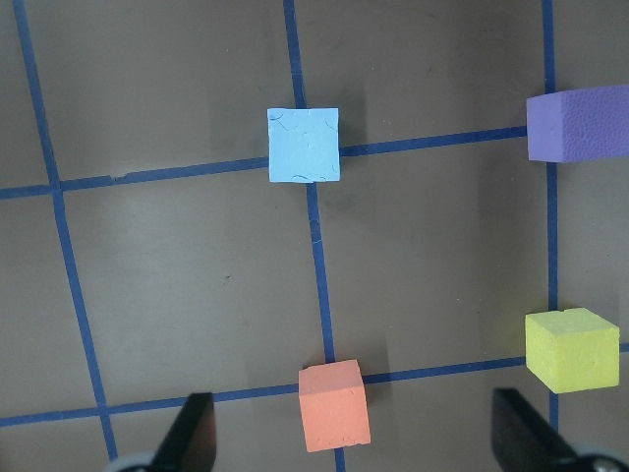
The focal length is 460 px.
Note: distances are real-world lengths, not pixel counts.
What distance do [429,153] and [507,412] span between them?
0.339 m

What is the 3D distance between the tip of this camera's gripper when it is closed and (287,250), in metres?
0.302

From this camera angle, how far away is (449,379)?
48.5 centimetres

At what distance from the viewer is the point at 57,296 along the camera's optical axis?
45.9cm

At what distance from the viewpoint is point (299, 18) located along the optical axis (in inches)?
16.37

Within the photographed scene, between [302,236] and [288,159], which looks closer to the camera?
[288,159]

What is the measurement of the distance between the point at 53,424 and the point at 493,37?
591 millimetres

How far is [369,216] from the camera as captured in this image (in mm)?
451

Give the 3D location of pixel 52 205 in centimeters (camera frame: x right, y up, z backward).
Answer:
(-25.6, 3.0, -44.2)

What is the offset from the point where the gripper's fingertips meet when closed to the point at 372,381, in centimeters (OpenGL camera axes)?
(4.8, -9.6, -32.3)

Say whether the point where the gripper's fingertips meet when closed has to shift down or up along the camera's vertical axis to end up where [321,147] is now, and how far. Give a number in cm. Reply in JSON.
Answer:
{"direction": "up", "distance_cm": 13.2}

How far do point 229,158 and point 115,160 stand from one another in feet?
0.355

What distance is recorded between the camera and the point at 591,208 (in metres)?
0.455

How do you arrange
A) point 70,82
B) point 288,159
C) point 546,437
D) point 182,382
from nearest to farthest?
1. point 546,437
2. point 288,159
3. point 70,82
4. point 182,382

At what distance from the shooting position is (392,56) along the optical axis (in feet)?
1.390

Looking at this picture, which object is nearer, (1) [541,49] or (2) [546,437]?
(2) [546,437]

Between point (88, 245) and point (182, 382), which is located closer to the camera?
point (88, 245)

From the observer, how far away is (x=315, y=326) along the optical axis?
1.546 ft

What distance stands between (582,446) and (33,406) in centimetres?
59.6

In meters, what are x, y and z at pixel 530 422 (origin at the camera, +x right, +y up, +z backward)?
(0.057, -0.050, -0.122)

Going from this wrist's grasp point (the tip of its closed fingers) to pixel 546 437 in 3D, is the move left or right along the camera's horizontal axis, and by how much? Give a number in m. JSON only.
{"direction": "right", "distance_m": 0.046}

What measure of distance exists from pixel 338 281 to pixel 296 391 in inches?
5.04

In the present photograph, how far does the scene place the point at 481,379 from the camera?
1.593 feet

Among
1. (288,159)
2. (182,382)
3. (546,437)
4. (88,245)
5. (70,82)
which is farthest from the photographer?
(182,382)

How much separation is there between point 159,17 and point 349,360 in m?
0.378

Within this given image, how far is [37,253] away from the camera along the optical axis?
1.478 feet

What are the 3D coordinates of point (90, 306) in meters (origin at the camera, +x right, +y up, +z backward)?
(-0.228, -0.071, -0.462)
